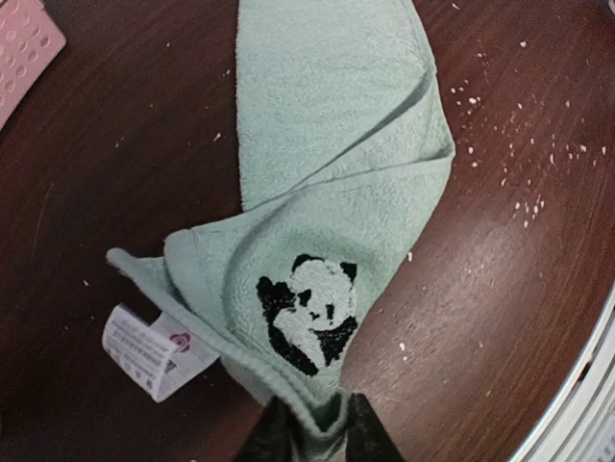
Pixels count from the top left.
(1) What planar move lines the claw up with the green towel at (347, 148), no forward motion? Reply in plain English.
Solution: To point right at the green towel, I need to shift 16 mm right and 61 mm up.
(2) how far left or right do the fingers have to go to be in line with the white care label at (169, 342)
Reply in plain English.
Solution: Measured sideways from the fingers, the position of the white care label at (169, 342) is 70 mm left.
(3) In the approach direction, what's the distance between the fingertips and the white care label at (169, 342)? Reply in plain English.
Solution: The forward offset of the white care label at (169, 342) from the gripper's fingertips along the gripper's pointing direction is 40 mm.
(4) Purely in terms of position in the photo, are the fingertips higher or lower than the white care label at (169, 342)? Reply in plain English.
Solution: The fingertips are lower in the photo.
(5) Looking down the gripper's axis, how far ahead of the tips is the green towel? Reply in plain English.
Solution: Counting only the direction the gripper points, the green towel is ahead of the jaw tips by 121 mm.
